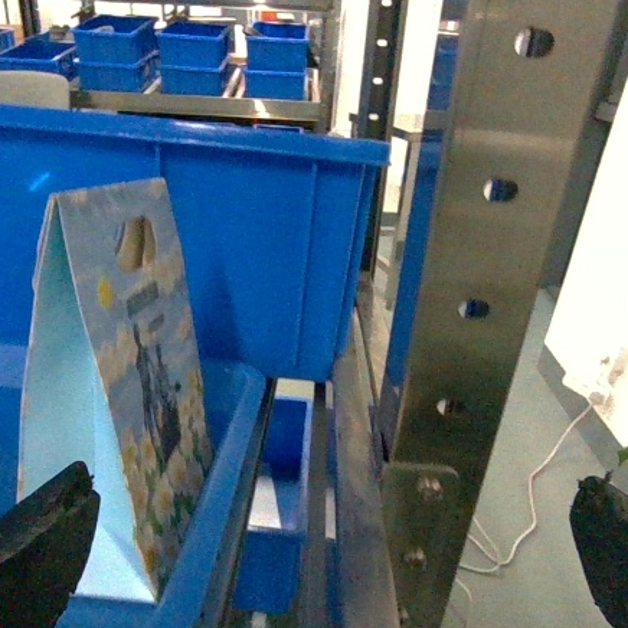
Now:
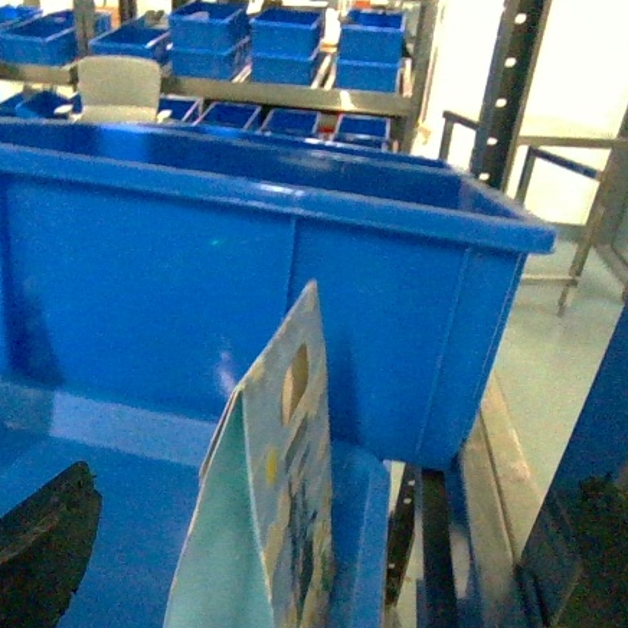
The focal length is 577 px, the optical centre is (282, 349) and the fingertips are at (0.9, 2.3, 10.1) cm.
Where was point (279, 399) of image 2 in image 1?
[116, 244]
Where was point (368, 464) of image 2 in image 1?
[246, 372]
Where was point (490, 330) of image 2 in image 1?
[346, 241]
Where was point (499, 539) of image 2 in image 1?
[361, 418]
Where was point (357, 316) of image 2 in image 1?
[225, 237]
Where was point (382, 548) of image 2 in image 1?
[249, 432]
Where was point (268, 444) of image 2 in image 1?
[97, 268]
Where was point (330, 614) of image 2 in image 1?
[202, 485]
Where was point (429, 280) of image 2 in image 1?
[285, 198]
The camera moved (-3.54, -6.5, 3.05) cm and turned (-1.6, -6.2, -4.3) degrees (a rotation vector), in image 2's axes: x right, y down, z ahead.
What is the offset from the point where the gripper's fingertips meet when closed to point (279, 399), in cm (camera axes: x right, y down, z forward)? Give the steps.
In image 1: (116, 244)
Lens distortion: small
Without the rotation = (116, 244) rotated by (1.6, 6.2, 4.3) degrees = (190, 220)
Shift in y = 220 − 399 = -179 px
Pixels from centre = 220 − 349 = -129 px
Depth = (focal length × move down − pixels from centre × move ahead) ÷ shift = (577 × (-6.5) − (-129) × 3.05) ÷ (-179) = (-3750.5 − (-393.45)) ÷ (-179) = -3357.05 ÷ (-179) = 18.8 cm
Right of the camera = (x − centre x) × depth ÷ focal length = (279 − 282) × 18.8 ÷ 577 = -0.1 cm
Down from the camera = (y − centre y) × depth ÷ focal length = (399 − 349) × 18.8 ÷ 577 = 1.6 cm
From the fingertips = (right, down, depth) − fingertips = (-0.1, 1.6, 18.8) − (0.9, 2.3, 10.1) = (-1.0, -0.7, 8.7) cm
Between the fingers? no
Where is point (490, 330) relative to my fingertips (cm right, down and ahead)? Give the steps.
In image 1: (346, 241)
Lens distortion: small
Without the rotation = (346, 241) rotated by (1.6, 6.2, 4.3) degrees = (420, 230)
Shift in y = 230 − 330 = -100 px
Pixels from centre = 230 − 349 = -119 px
Depth = (focal length × move down − pixels from centre × move ahead) ÷ shift = (577 × (-6.5) − (-119) × 3.05) ÷ (-100) = (-3750.5 − (-362.95)) ÷ (-100) = -3387.55 ÷ (-100) = 33.9 cm
Right of the camera = (x − centre x) × depth ÷ focal length = (490 − 282) × 33.9 ÷ 577 = 12.2 cm
Down from the camera = (y − centre y) × depth ÷ focal length = (330 − 349) × 33.9 ÷ 577 = -1.1 cm
From the fingertips = (right, down, depth) − fingertips = (12.2, -1.1, 33.9) − (0.9, 2.3, 10.1) = (11.3, -3.4, 23.8) cm
Between the fingers? no
